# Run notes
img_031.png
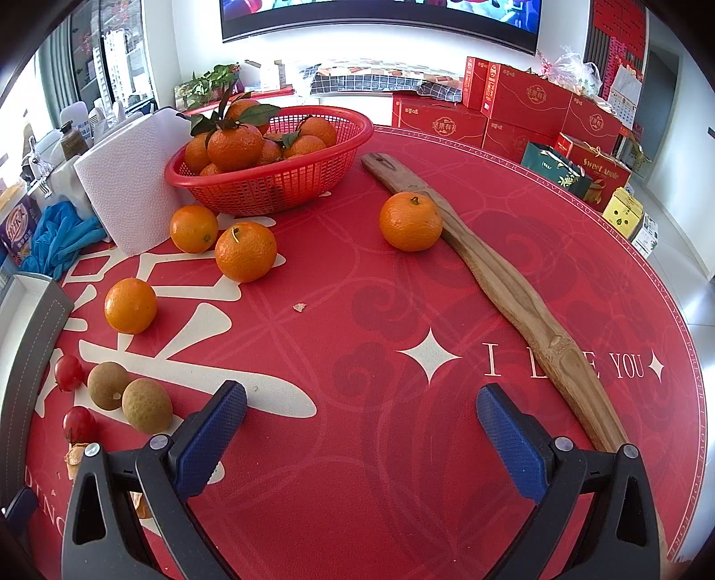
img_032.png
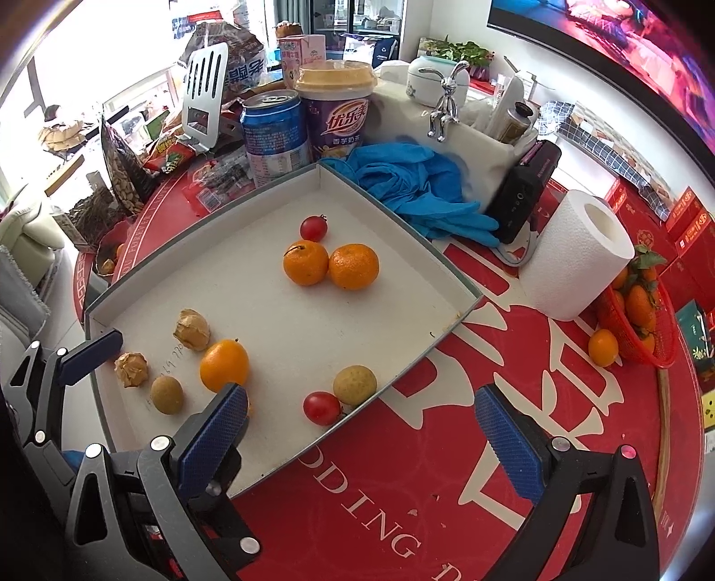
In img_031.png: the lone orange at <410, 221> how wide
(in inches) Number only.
1.5
